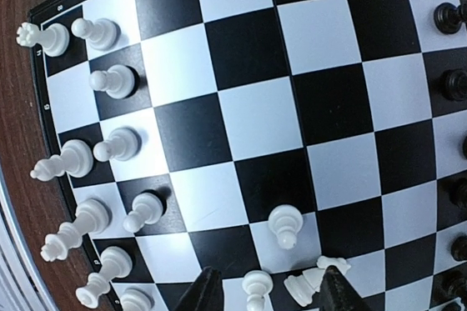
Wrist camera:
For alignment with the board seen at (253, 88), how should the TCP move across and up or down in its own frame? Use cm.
left by 0.7, up by 5.4

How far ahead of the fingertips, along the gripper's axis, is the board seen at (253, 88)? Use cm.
5.5

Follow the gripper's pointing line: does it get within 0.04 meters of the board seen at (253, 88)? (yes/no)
no

